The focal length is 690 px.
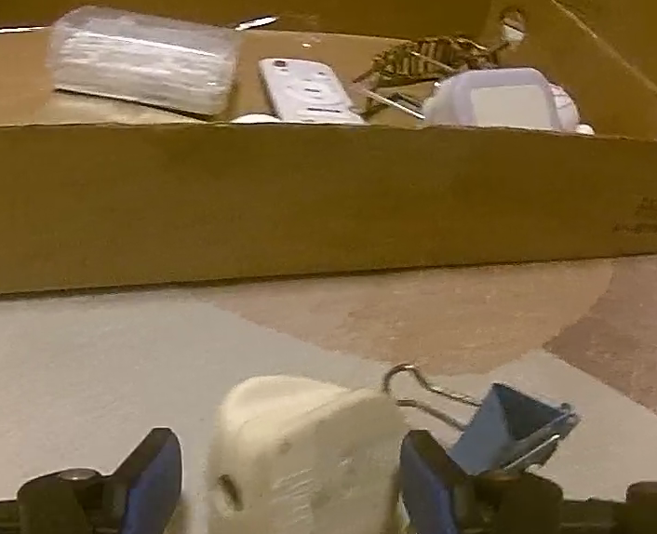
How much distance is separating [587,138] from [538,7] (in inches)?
7.43

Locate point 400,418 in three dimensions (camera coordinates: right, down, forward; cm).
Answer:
(1.6, 3.4, 15.2)

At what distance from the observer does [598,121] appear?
0.355 metres

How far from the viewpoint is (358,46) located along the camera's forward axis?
1.348ft

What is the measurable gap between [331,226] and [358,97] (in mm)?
148

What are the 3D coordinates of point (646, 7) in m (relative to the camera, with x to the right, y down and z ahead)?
(0.241, -0.195, 0.460)

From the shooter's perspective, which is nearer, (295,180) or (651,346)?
(295,180)

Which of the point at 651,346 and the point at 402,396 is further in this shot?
the point at 651,346

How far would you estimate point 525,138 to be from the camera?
231mm

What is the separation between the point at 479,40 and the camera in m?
0.452

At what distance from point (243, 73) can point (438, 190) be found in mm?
163

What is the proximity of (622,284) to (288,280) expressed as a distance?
0.155m

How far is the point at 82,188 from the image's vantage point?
0.626ft

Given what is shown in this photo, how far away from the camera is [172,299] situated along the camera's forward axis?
23.0cm

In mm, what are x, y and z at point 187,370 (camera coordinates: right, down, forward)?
(-43, 32, 210)

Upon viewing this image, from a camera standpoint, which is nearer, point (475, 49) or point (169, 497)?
point (169, 497)

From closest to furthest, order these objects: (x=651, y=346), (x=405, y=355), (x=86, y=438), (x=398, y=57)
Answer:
(x=86, y=438)
(x=405, y=355)
(x=651, y=346)
(x=398, y=57)

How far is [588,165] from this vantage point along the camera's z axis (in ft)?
0.832

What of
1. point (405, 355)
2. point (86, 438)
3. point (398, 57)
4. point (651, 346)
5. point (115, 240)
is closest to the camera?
point (86, 438)

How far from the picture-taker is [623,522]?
0.297 ft

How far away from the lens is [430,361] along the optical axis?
236 mm

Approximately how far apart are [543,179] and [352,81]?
0.157 m
